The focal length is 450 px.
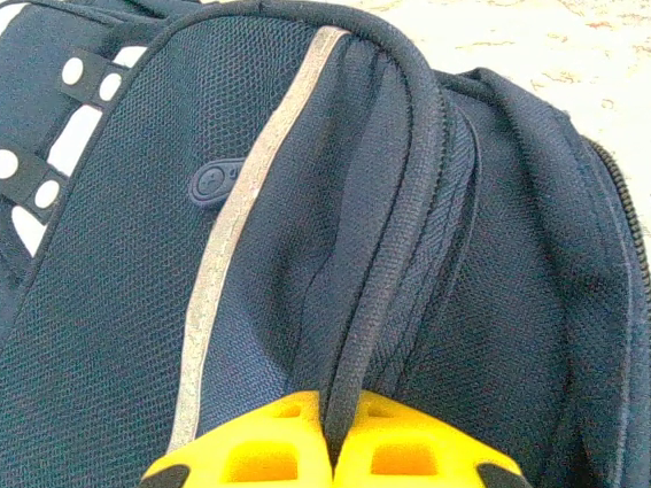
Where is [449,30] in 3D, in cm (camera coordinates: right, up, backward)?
(11.5, 19.7, -41.6)

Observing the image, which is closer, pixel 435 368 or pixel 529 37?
pixel 435 368

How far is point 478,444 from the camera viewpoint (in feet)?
0.222

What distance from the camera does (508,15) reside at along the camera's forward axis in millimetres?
433

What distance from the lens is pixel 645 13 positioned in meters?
0.464

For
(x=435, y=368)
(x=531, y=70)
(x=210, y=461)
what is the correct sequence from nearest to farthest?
(x=210, y=461), (x=435, y=368), (x=531, y=70)

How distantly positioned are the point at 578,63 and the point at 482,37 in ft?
0.320

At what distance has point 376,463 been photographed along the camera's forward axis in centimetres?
7.1

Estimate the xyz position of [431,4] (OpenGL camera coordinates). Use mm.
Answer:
(99, 225, -422)

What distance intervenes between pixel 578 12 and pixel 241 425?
1.738 feet

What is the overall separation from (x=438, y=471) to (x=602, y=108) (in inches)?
18.08

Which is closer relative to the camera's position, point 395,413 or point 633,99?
point 395,413

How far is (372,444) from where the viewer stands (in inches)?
2.70

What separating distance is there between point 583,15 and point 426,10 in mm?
168

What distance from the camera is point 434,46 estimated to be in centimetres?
40.8

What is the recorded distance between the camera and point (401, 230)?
0.261 feet

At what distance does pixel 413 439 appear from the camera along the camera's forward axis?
0.070m
